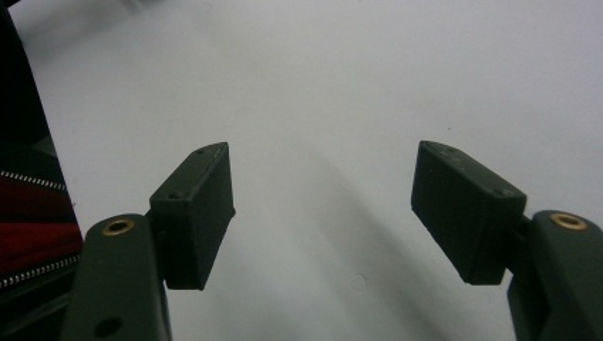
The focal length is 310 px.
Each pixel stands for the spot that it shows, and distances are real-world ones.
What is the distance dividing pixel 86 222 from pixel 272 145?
0.393 feet

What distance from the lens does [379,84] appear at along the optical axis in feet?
0.60

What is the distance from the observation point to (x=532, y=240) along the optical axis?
6.7 centimetres

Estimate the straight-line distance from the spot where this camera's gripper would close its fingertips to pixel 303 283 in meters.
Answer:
0.04

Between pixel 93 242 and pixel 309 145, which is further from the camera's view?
pixel 309 145

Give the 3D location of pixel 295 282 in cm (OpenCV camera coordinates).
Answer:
(-0.2, 4.8, 13.2)

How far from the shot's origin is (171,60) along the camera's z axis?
0.25 m

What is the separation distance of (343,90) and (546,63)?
0.355 ft

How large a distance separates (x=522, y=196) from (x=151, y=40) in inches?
12.16

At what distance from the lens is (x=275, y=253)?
0.466 ft

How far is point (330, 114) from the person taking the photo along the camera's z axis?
0.18 m

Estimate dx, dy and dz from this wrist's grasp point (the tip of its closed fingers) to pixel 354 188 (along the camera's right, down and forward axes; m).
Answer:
(0.017, 0.000, 0.038)

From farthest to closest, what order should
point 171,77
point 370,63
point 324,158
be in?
point 171,77
point 370,63
point 324,158

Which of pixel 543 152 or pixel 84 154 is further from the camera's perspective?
pixel 84 154

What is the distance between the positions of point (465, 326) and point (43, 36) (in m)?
0.48

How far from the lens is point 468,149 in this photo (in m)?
0.15

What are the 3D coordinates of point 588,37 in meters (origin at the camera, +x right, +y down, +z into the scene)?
(0.154, -0.072, 0.165)

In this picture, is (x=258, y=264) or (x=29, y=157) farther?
(x=29, y=157)

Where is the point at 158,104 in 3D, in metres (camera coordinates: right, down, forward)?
(-0.104, -0.049, 0.226)

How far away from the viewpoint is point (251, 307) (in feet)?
0.43

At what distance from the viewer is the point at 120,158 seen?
20.4 cm

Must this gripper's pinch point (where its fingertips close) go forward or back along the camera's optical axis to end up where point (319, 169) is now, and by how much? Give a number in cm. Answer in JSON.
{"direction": "forward", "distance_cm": 4.9}

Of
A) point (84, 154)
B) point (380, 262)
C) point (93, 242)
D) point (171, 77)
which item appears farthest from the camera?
point (171, 77)

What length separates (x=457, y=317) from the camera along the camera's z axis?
11.1 centimetres

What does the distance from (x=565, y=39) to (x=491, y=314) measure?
0.518 ft

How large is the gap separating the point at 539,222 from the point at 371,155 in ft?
0.31

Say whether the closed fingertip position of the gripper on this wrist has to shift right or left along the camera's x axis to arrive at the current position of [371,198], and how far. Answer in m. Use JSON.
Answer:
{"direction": "right", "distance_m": 0.025}
